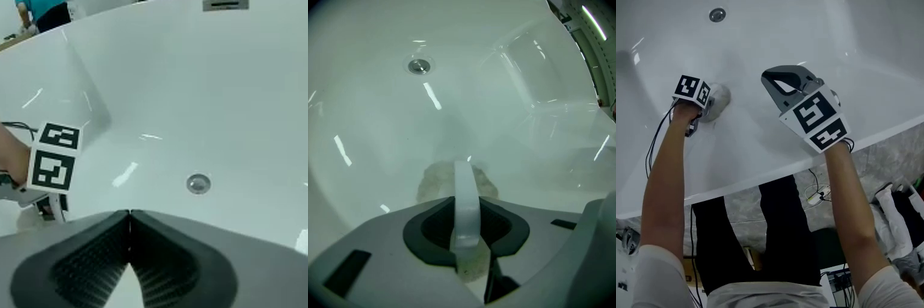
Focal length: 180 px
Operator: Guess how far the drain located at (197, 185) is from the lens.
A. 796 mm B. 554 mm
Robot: B. 554 mm
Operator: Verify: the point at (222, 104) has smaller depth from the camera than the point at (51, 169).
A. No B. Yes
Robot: A. No
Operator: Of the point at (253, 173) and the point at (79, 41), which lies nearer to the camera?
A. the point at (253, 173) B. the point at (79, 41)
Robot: A. the point at (253, 173)
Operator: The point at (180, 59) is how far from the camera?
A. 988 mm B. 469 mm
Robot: B. 469 mm
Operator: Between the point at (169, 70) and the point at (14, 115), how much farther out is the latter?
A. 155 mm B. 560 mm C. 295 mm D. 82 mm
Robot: D. 82 mm
